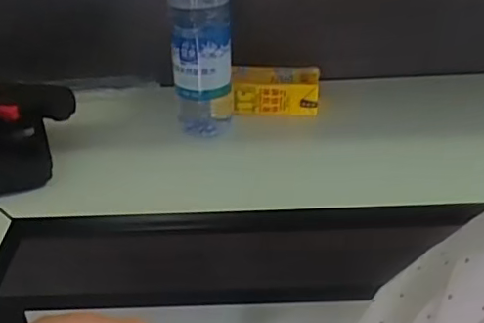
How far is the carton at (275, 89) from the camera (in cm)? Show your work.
Endpoints: (232, 91), (319, 91)
Real size ≈ 10.4 cm
Apparent size = 319 − 232 = 87 px
Focal length ≈ 560 px
Distance from the camera = focal length × real size / apparent size = 560 × 10.4 / 87 = 66.9 cm
